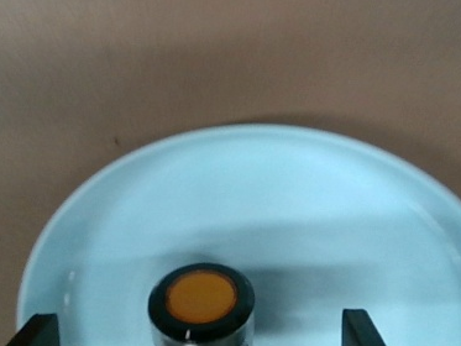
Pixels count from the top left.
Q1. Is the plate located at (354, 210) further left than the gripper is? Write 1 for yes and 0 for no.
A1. 0

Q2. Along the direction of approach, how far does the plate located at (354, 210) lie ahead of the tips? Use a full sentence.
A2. The forward distance from the fingertips along the gripper's pointing direction to the plate located at (354, 210) is 1.3 centimetres.

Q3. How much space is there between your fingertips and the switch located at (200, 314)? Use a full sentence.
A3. Distance from the claw tips to the switch located at (200, 314) is estimated at 2.0 centimetres.

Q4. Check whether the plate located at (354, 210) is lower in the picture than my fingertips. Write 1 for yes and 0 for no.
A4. 0.

